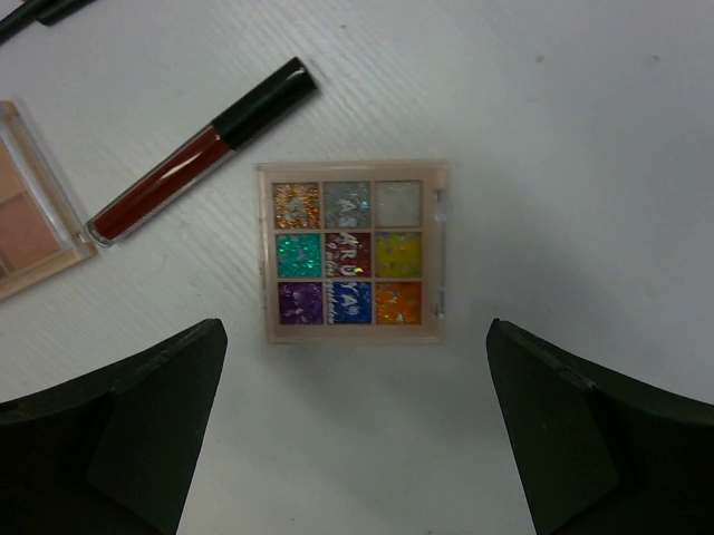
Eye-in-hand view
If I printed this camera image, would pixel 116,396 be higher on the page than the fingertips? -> No
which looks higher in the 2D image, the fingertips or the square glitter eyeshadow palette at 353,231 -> The square glitter eyeshadow palette at 353,231
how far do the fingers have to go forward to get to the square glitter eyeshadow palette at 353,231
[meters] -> Roughly 0.039 m
